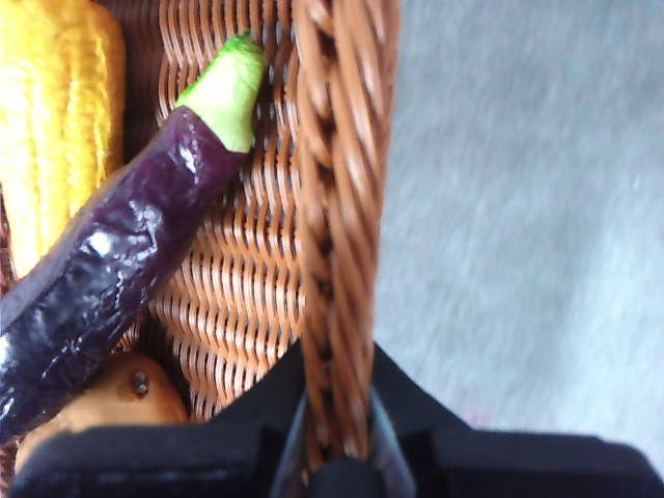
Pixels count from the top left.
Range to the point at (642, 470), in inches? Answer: approximately 2.1 in
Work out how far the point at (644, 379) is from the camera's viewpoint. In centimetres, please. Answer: approximately 17.8 cm
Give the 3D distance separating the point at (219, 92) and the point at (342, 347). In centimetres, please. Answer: approximately 10.2 cm
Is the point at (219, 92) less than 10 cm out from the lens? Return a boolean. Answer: false
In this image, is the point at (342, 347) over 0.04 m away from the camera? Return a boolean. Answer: true
